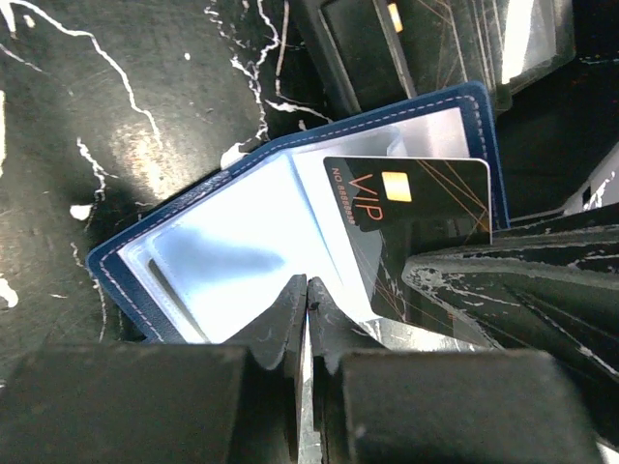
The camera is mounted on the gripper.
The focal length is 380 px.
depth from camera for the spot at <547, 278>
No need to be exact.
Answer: Roughly 4 inches.
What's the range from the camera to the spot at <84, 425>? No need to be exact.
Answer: 1 inch or so.
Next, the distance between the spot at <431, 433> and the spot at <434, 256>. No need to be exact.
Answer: Straight line: 4 inches.
